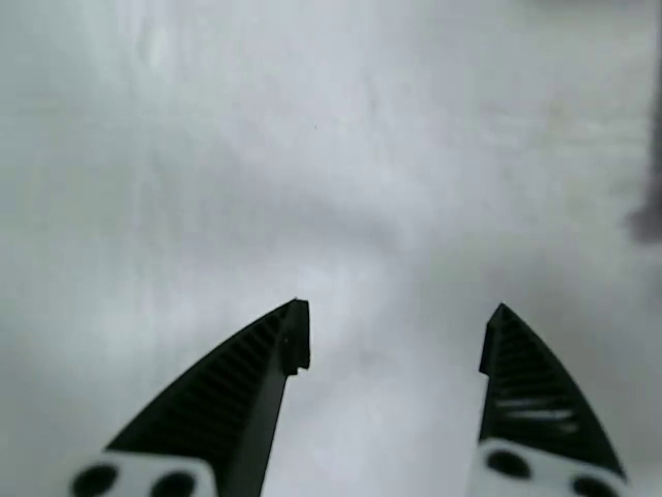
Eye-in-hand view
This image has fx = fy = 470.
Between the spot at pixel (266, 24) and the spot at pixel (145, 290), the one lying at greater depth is the spot at pixel (145, 290).
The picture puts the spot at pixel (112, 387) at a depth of 17 cm.
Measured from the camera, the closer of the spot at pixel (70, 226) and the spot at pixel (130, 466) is the spot at pixel (130, 466).
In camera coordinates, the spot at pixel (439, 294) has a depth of 16 cm.
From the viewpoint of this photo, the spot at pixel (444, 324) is 16 cm away.
